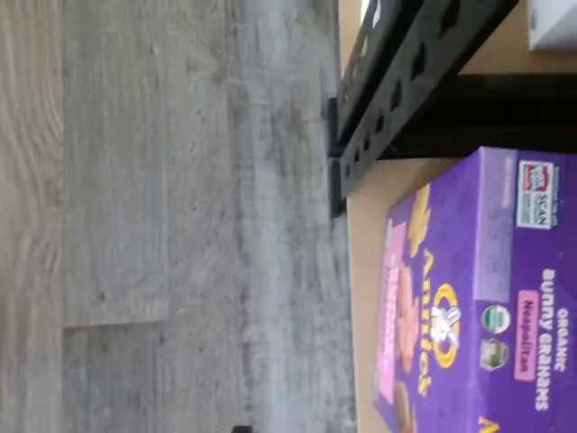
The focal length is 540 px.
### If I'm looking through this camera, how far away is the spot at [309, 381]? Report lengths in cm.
approximately 45.9 centimeters

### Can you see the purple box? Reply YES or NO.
YES

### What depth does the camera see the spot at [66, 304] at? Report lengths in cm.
approximately 45.3 centimeters

